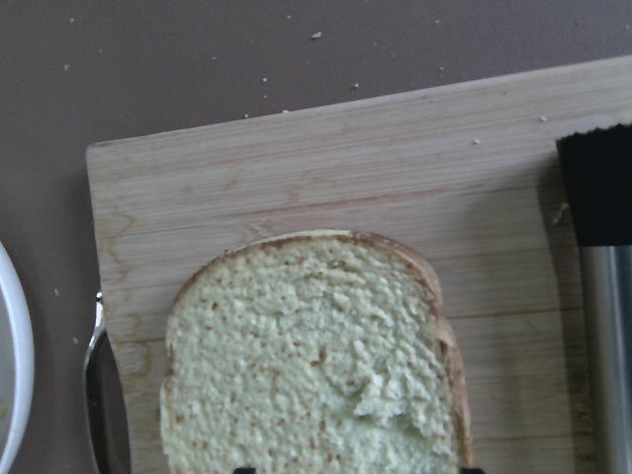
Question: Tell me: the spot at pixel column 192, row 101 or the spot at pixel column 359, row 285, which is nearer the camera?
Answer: spot at pixel column 359, row 285

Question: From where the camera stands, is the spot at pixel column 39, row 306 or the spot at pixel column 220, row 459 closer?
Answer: spot at pixel column 220, row 459

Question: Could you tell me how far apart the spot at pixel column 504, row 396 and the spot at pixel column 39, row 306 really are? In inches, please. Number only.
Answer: 8.3

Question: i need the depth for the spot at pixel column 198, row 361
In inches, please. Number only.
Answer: 6.5

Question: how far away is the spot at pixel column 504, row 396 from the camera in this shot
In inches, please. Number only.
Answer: 6.5

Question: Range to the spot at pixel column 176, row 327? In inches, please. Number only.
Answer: 6.6

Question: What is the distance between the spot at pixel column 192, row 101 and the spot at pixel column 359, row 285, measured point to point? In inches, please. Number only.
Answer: 4.6

